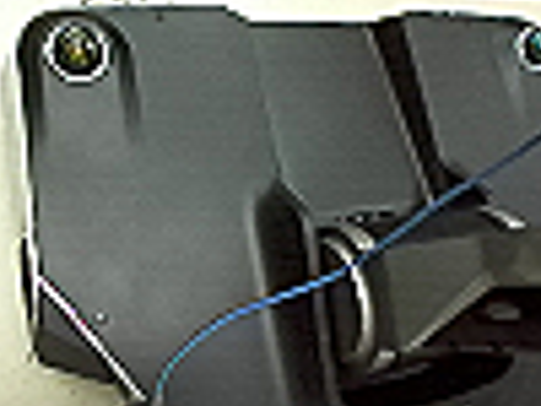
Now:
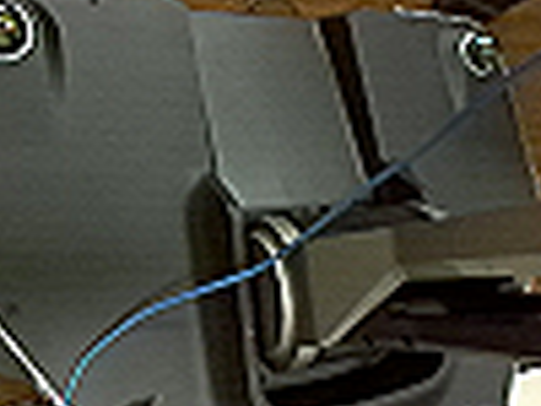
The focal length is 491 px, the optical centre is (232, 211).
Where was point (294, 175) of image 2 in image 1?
[355, 181]
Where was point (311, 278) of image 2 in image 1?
[391, 285]
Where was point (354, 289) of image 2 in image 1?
[436, 296]
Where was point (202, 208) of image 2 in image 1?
[272, 217]
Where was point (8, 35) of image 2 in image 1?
[86, 56]
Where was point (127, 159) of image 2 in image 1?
[198, 172]
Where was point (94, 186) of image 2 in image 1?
[169, 199]
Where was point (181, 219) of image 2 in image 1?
[252, 228]
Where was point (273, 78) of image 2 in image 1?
[330, 85]
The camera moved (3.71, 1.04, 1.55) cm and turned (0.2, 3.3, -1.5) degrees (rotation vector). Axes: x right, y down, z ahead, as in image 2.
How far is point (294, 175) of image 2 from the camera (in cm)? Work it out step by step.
In image 1: (355, 181)
Lens distortion: small
Corrected for the turn = (355, 181) rotated by (-0.2, -3.3, 1.5) degrees = (326, 186)
Disparity in x = 326 - 294 = 32 px
Pixels from centre = 326 - 232 = 94 px
Depth = (focal length * move right - pixels from centre * move ahead) / disparity = (491 * 3.71 - 94 * 1.55) / 32 = (1821.61 - 145.7) / 32 = 1675.91 / 32 = 52.4 cm
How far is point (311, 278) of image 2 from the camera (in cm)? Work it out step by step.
In image 1: (391, 285)
Lens distortion: small
Corrected for the turn = (391, 285) rotated by (-0.2, -3.3, 1.5) degrees = (358, 289)
Disparity in x = 358 - 311 = 47 px
Pixels from centre = 358 - 232 = 126 px
Depth = (focal length * move right - pixels from centre * move ahead) / disparity = (491 * 3.71 - 126 * 1.55) / 47 = (1821.61 - 195.3) / 47 = 1626.31 / 47 = 34.6 cm
